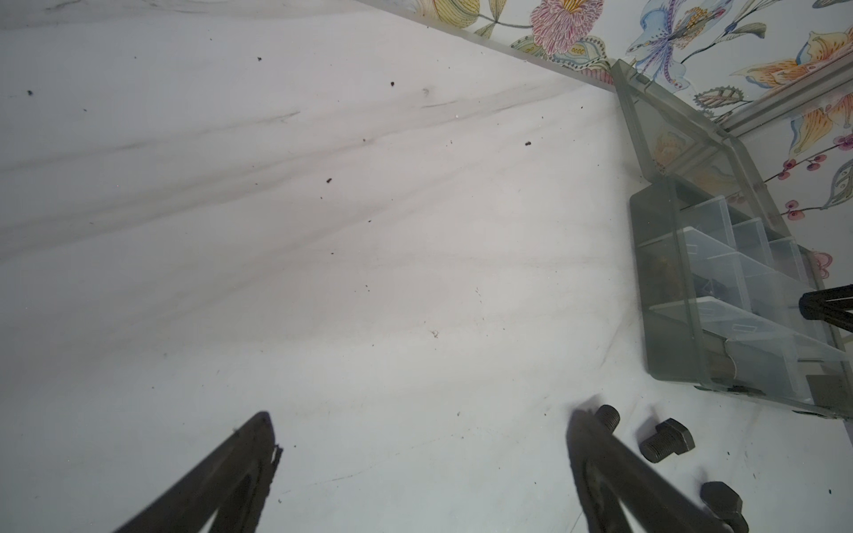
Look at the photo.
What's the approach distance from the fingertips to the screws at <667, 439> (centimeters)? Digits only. 9.7
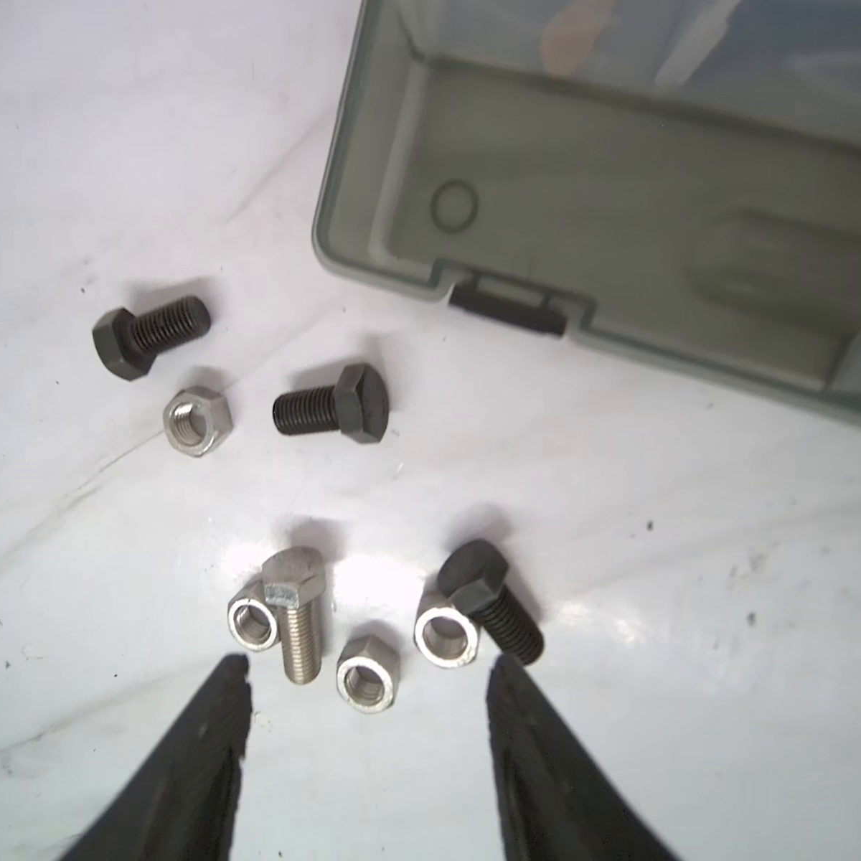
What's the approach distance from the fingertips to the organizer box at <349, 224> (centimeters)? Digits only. 8.6
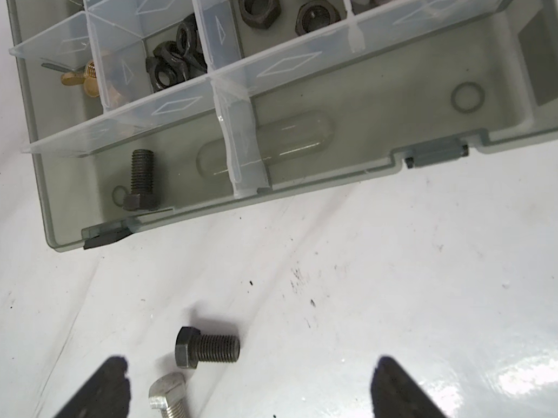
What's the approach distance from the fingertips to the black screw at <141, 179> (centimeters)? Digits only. 16.2
